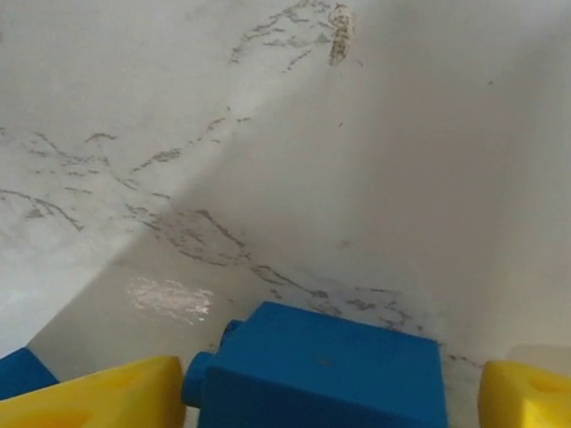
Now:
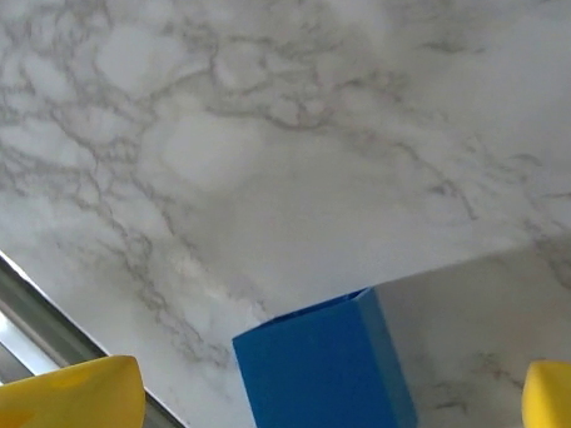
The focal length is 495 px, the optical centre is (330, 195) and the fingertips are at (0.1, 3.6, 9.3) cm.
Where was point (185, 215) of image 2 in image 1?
out of view
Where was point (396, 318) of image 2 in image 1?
[64, 370]
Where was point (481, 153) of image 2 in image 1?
[53, 153]
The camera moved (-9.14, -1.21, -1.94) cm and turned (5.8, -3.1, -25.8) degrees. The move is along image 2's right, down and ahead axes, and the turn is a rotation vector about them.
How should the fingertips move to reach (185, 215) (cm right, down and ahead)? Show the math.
Same point in image 1: out of view, so can't triangulate
Estimated depth: about 15.4 cm
Right of the camera = (x - centre x) * depth / focal length = (185 - 330) * 15.4 / 495 = -4.5 cm
Down from the camera = (y - centre y) * depth / focal length = (215 - 195) * 15.4 / 495 = 0.6 cm
From the fingertips = (right, down, depth) - fingertips = (-4.5, 0.6, 15.4) - (0.1, 3.6, 9.3) = (-4.6, -3.0, 6.1) cm
If I closed now, would that point be between the fingertips? no
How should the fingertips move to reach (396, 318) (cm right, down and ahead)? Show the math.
Same point in image 1: (64, 370)
Lens distortion: small
Without the rotation = (64, 370) rotated by (-5.8, 3.1, 25.8) degrees = (30, 291)
Shift in x = 30 - 396 = -366 px
Pixels from centre = 30 - 330 = -300 px
Depth = (focal length * move right - pixels from centre * move ahead) / shift = (495 * (-9.14) - (-300) * (-1.94)) / (-366) = (-4524.3 - 582) / (-366) = -5106.3 / (-366) = 14.0 cm
Right of the camera = (x - centre x) * depth / focal length = (396 - 330) * 14.0 / 495 = 1.9 cm
Down from the camera = (y - centre y) * depth / focal length = (318 - 195) * 14.0 / 495 = 3.5 cm
From the fingertips = (right, down, depth) - fingertips = (1.9, 3.5, 14.0) - (0.1, 3.6, 9.3) = (1.8, -0.1, 4.7) cm
If I closed now, would that point be between the fingertips? no
